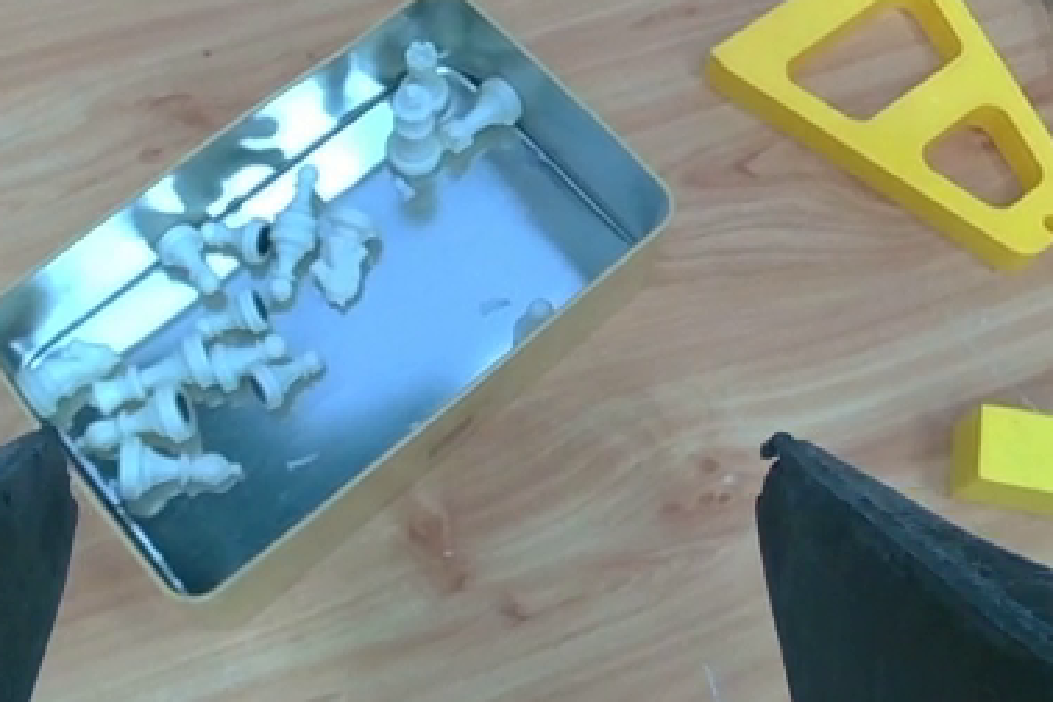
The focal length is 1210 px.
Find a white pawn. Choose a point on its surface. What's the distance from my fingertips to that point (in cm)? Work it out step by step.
Where the fingertips would meet: pixel (414, 462), depth ≈ 14.9 cm
White pawn: pixel (349, 232), depth ≈ 41.0 cm
Forward = object depth − fingertip depth = 41.0 − 14.9 = 26.1 cm
Right of the fingertips ≈ -2.4 cm
Down from the fingertips ≈ -4.7 cm
Straight-line distance = √(forward² + right² + down²) = √(26.1² + (-2.4)² + (-4.7)²) = 26.6 cm
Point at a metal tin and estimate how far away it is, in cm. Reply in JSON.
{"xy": [522, 232], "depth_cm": 41.6}
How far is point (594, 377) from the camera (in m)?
0.396
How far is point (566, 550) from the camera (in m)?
0.376
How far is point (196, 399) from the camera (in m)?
0.393
